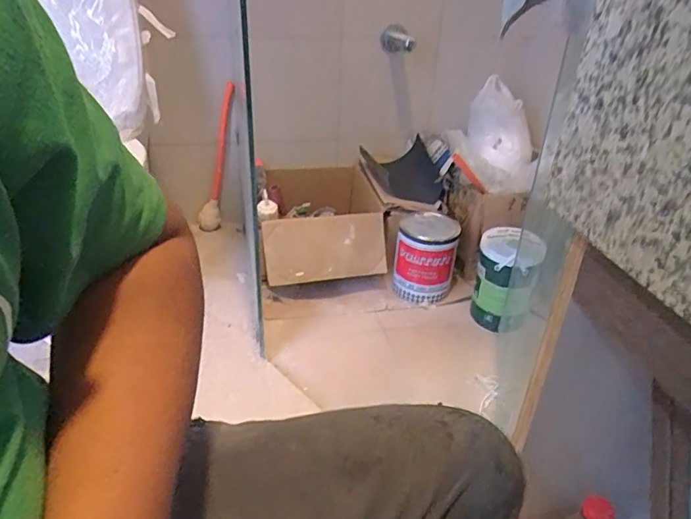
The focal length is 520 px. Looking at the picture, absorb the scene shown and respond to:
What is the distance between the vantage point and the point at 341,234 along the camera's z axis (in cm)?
136.9

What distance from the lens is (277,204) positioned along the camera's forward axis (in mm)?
1362

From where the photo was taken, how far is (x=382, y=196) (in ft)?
4.730

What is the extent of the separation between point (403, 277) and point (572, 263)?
3.170ft

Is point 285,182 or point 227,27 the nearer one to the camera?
point 227,27

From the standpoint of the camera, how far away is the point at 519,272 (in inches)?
45.83

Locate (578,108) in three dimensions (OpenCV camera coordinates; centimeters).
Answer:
(16.4, -10.6, 36.5)

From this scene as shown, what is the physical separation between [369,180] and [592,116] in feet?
3.920

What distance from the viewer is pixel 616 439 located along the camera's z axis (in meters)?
0.633

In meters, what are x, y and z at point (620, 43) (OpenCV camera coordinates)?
(0.170, -0.133, 0.320)

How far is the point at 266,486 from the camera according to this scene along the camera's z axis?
1.214 ft

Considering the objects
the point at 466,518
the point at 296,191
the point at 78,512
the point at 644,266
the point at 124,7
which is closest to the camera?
the point at 78,512

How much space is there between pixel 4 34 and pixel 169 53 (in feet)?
4.509

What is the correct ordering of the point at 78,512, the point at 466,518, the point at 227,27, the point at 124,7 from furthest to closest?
1. the point at 227,27
2. the point at 124,7
3. the point at 466,518
4. the point at 78,512

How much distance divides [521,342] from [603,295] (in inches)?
34.09

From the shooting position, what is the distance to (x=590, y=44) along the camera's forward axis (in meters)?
0.343

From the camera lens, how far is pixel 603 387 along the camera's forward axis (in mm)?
609

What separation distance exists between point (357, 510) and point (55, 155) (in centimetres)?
29.0

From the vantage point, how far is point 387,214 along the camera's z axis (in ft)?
4.665

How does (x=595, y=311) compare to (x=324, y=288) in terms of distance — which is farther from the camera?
(x=324, y=288)

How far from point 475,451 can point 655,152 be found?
0.255 metres

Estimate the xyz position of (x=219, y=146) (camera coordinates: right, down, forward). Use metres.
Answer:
(-0.374, -0.335, 1.544)

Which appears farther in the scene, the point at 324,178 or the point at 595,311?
the point at 324,178
